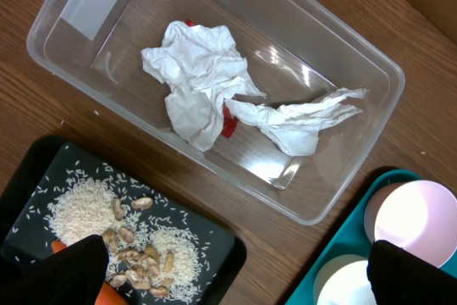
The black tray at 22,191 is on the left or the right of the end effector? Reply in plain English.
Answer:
Relative to the end effector, the black tray at 22,191 falls on the left.
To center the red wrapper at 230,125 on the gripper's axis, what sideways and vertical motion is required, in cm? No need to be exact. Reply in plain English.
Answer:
The in-plane displacement from the gripper axis to the red wrapper at 230,125 amounts to 1 cm to the left and 4 cm down.
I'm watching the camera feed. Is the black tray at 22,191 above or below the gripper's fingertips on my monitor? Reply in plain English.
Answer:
In the photo, the black tray at 22,191 is above the gripper's fingertips.
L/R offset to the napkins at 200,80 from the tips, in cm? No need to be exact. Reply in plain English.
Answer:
The left-right offset of the napkins at 200,80 with respect to the end effector is 4 cm to the left.
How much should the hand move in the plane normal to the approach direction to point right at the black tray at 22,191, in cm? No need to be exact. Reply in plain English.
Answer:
The alignment correction needed for the black tray at 22,191 in gripper coordinates is 25 cm to the left and 10 cm down.
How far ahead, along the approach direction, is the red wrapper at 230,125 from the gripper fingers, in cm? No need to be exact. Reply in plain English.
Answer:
Along where the gripper points, the separation between its tips and the red wrapper at 230,125 is 23 cm.
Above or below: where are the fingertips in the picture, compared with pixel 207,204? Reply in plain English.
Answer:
The fingertips appear below pixel 207,204 in the picture.
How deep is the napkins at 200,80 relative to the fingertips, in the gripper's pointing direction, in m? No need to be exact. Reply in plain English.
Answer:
The forward distance from the fingertips along the gripper's pointing direction to the napkins at 200,80 is 0.24 m.
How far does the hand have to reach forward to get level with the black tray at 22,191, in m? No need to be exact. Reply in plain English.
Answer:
Along the tool axis, the black tray at 22,191 sits beyond the tool tip by 0.19 m.
